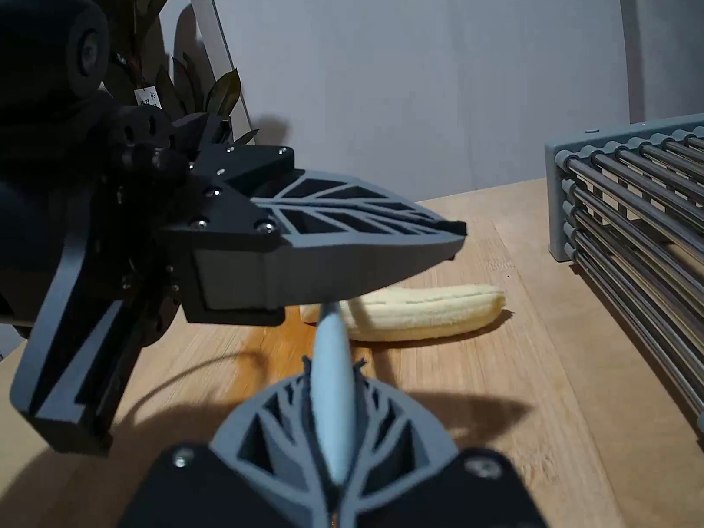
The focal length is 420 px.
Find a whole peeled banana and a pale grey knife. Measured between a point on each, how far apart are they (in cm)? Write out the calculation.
Whole peeled banana: pixel (420, 313), depth ≈ 23.5 cm
Pale grey knife: pixel (331, 367), depth ≈ 10.2 cm
Gap in the image plane ≈ 4.9 cm
Depth gap = 23.5 - 10.2 = 13.3 cm
Total distance = sqrt(gap in the image plane^2 + depth gap^2) = sqrt(4.9^2 + 13.3^2) = 14.2 cm
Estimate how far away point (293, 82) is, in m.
1.531
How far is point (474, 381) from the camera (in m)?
0.203
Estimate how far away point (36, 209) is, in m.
0.105
